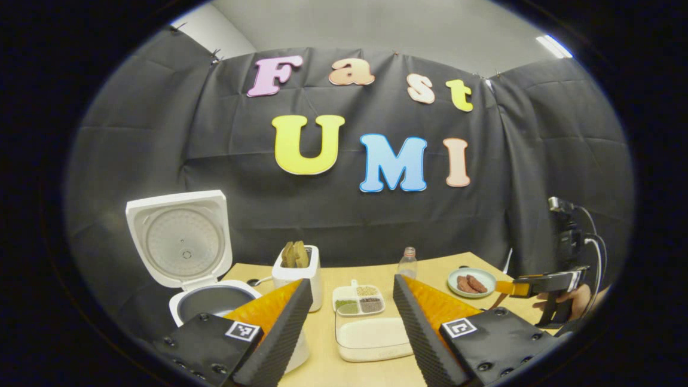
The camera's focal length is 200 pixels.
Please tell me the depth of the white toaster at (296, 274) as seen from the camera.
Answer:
Approx. 48.8cm.
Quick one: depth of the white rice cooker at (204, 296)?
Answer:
Approx. 32.3cm.
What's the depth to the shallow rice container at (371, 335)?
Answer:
Approx. 37.7cm.
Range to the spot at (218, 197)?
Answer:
Approx. 37.0cm.
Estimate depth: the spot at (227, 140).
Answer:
Approx. 81.7cm.
